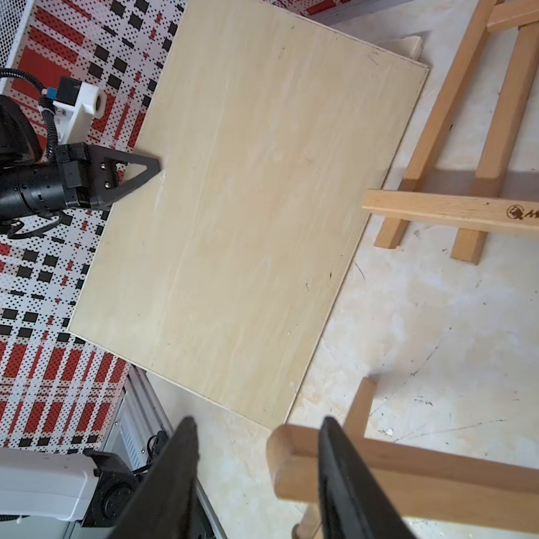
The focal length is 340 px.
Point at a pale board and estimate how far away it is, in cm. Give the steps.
Position in the image: (278, 116)
Edges: (162, 171), (354, 249)
Size in pixels = sqrt((354 - 162)^2 + (249 - 171)^2) = 207 px
Real size ≈ 25.4 cm
Distance from the camera = focal length * real size / size in pixels = 340 * 25.4 / 207 = 41.7 cm
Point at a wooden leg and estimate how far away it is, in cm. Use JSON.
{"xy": [435, 485], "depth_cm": 12.2}
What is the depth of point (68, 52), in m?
0.58
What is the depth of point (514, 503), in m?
0.13
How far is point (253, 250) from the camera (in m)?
0.42
